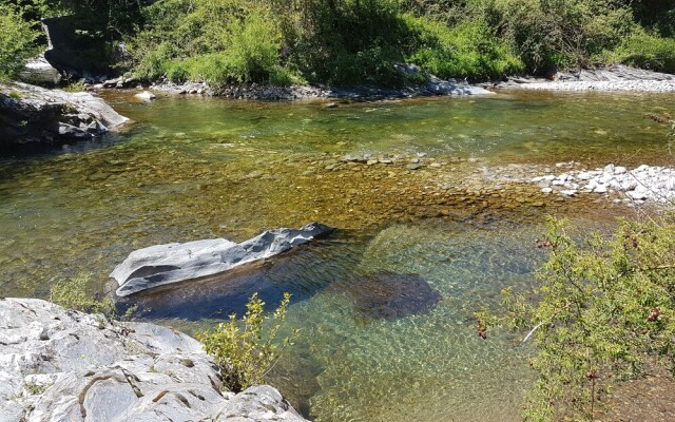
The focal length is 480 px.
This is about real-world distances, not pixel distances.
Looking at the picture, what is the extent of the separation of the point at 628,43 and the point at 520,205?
27.4 metres

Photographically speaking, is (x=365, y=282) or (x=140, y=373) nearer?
(x=140, y=373)

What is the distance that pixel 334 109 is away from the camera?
70.4ft

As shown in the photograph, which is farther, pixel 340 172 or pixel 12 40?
pixel 12 40

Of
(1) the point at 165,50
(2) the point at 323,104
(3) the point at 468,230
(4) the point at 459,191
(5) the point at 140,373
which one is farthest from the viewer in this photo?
(1) the point at 165,50

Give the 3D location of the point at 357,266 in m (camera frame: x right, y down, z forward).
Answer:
(0.32, 0.91, 7.79)

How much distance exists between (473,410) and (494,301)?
2.17m

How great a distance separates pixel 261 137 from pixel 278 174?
4348mm

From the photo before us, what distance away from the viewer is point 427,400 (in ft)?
16.2

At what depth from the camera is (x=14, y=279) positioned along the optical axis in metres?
7.30

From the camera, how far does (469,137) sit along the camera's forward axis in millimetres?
15609

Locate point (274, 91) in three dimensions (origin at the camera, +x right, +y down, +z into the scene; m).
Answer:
(-3.28, -6.26, 24.88)

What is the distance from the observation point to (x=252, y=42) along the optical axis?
81.4 ft

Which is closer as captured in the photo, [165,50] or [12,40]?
[12,40]

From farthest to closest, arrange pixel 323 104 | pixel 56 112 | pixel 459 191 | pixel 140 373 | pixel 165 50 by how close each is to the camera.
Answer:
pixel 165 50
pixel 323 104
pixel 56 112
pixel 459 191
pixel 140 373

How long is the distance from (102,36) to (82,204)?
26.4 metres

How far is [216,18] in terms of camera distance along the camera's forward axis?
2975 centimetres

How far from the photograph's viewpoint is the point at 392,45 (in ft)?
94.6

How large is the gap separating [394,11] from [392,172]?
838 inches

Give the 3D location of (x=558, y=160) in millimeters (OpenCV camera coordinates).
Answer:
(6029, -1367, 12977)

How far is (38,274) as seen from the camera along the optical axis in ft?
24.3

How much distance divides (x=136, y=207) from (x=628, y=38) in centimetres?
3317

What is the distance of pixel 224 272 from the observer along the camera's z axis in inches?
296
